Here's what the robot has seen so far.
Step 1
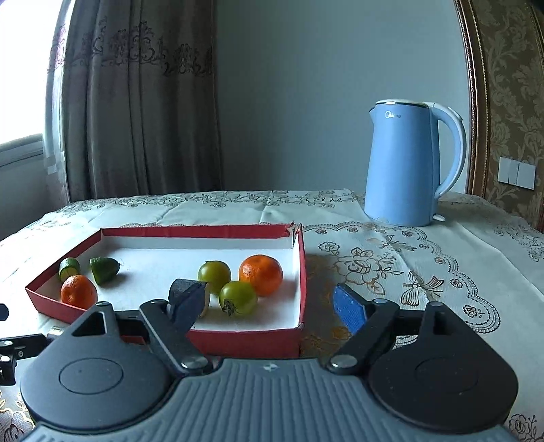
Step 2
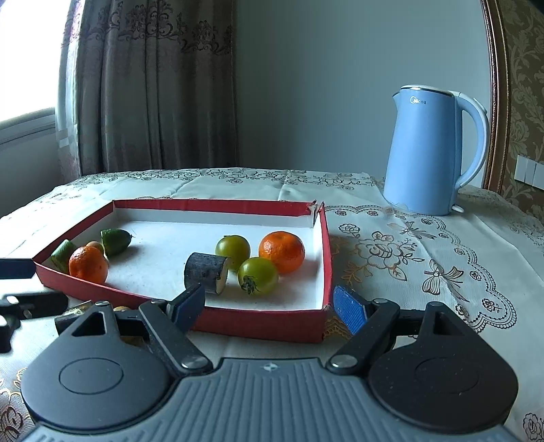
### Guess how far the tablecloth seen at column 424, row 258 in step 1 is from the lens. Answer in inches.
About 12.0 inches

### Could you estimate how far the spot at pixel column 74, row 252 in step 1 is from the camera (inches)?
About 11.4 inches

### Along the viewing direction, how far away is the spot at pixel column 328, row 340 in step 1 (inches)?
About 7.7 inches

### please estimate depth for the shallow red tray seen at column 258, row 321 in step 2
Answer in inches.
About 6.3 inches

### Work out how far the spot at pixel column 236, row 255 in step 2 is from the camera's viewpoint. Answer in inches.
About 9.5 inches

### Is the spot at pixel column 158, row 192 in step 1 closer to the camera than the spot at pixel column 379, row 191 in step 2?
No

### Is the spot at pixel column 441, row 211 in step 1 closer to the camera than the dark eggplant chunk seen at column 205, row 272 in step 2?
No

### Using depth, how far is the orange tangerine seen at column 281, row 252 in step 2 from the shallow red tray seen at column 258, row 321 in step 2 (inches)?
About 3.3 inches

